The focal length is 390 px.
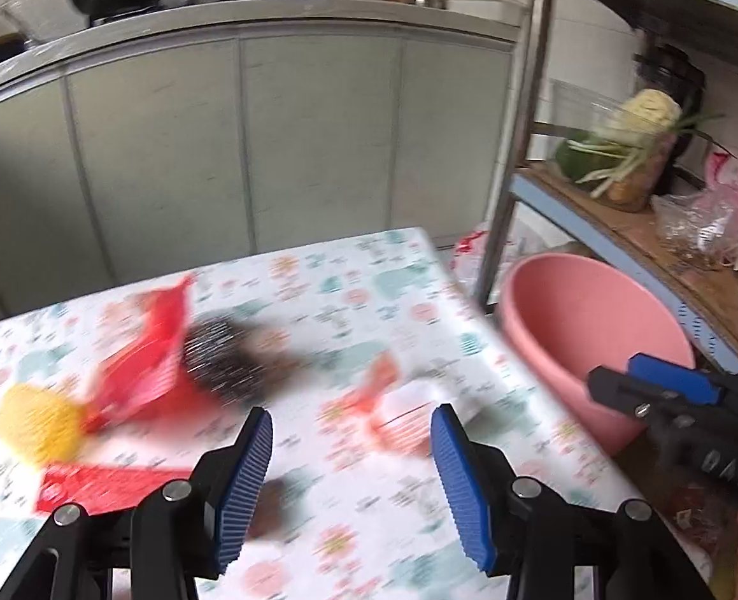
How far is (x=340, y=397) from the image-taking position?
0.269 meters

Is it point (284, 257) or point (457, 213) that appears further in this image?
point (457, 213)

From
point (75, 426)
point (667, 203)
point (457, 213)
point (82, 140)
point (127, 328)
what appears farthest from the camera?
point (457, 213)

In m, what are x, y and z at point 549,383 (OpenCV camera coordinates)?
(0.146, 0.066, 0.289)

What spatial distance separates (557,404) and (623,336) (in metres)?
0.239

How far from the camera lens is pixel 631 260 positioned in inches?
16.86

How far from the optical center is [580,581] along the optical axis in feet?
0.527

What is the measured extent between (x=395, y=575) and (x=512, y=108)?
1206 millimetres

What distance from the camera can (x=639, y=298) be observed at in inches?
15.29

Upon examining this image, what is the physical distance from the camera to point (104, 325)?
0.968 feet

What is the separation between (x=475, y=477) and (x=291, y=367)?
0.221 m

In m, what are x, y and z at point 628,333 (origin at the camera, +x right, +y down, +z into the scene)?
(0.321, 0.037, 0.406)

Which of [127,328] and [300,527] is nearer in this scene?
[300,527]

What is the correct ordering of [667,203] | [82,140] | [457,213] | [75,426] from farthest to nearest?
[457,213] → [82,140] → [667,203] → [75,426]

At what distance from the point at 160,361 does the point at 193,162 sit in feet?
2.387

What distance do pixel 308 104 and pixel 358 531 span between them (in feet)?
2.926

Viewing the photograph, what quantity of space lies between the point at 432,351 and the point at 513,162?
1.423 feet

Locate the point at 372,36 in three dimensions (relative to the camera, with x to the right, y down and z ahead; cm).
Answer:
(1.3, -63.2, 78.8)

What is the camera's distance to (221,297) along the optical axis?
13.22 inches

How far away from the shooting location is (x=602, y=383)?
0.540ft

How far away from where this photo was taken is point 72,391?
240mm

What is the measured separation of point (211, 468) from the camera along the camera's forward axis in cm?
8.1

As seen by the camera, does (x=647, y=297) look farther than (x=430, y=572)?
Yes
